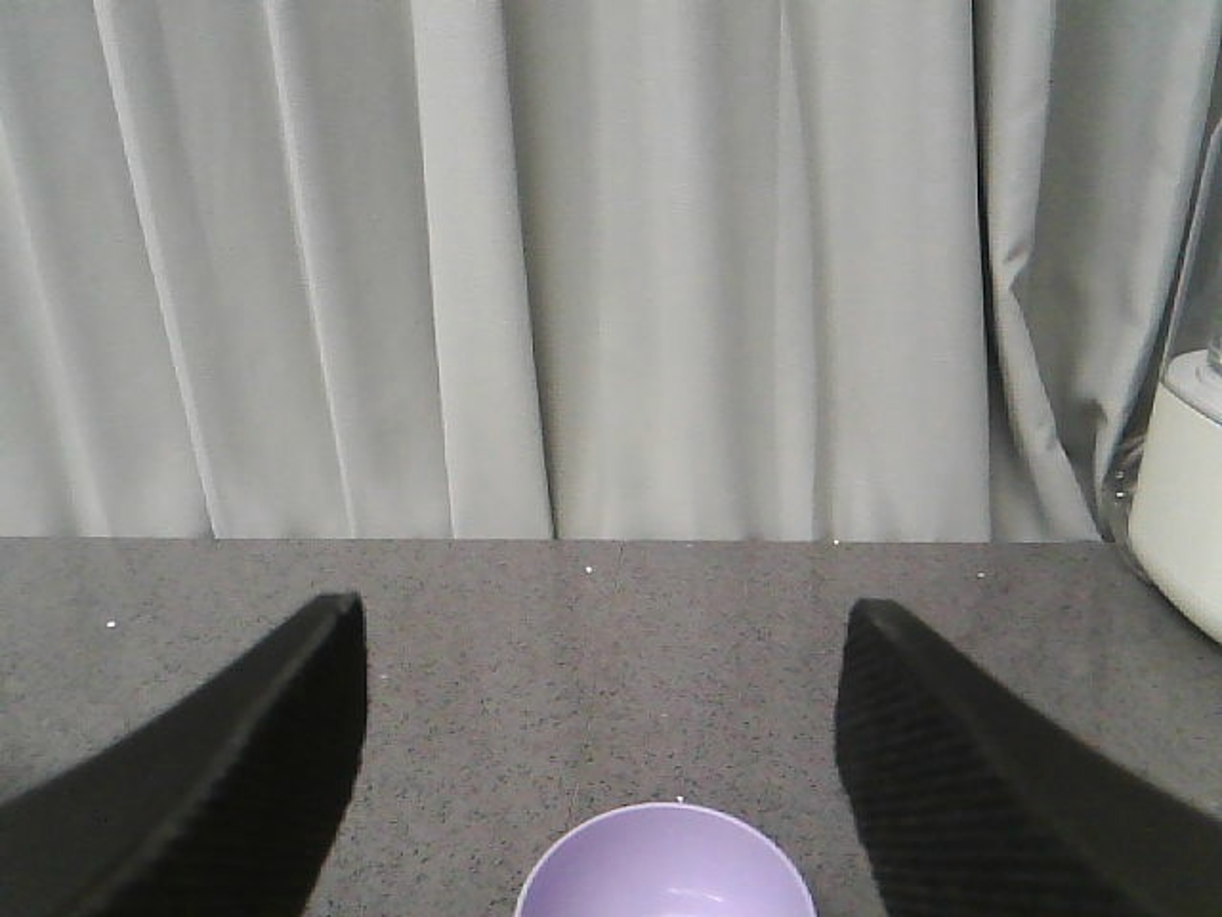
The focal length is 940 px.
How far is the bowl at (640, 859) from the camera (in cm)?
45.1
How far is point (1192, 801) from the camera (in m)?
0.54
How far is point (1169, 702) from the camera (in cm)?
61.0
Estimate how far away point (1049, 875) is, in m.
0.07
